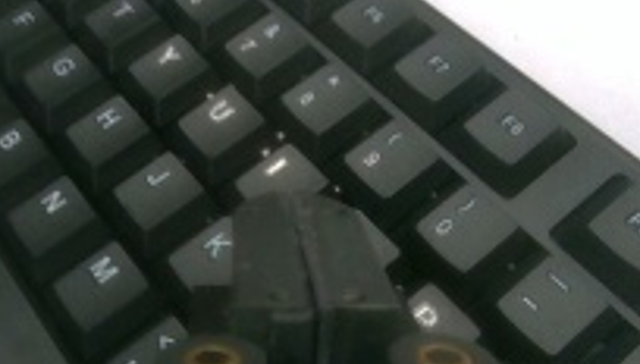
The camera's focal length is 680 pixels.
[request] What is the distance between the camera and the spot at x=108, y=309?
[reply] Estimated at 117 millimetres.
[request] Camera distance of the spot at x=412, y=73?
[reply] Close to 141 millimetres.
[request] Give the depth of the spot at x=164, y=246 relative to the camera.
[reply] The depth is 125 millimetres.
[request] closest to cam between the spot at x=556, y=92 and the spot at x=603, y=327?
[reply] It's the spot at x=603, y=327.
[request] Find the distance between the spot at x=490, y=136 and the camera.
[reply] Roughly 134 millimetres.
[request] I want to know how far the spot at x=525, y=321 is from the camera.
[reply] The depth is 116 millimetres.
